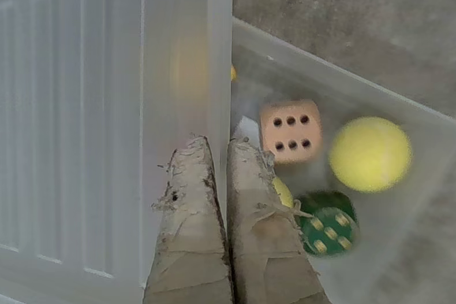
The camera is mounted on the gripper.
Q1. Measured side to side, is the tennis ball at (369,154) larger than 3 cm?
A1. Yes.

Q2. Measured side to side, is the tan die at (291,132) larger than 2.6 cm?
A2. Yes.

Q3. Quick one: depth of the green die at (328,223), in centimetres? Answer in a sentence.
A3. The green die at (328,223) sits 34.1 cm from the camera.

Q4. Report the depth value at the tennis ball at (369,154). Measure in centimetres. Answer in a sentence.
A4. The estimated depth of the tennis ball at (369,154) from the camera is 31.8 cm.

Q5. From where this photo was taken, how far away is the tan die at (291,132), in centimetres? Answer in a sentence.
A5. The camera sees the tan die at (291,132) at a depth of 32.6 cm.

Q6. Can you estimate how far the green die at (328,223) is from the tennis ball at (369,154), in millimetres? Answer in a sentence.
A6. As the crow flies, the tennis ball at (369,154) to the green die at (328,223) is 72 mm.

